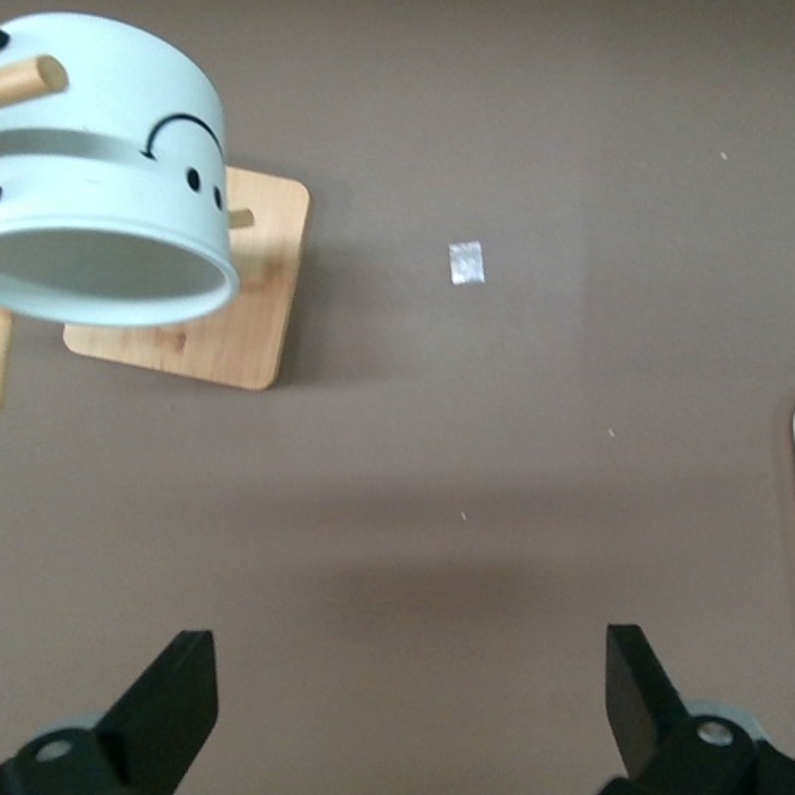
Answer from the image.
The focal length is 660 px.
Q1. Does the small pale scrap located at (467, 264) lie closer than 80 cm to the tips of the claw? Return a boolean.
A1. true

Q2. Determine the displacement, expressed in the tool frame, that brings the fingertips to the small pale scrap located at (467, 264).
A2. right by 1.8 cm / up by 13.0 cm / forward by 35.7 cm

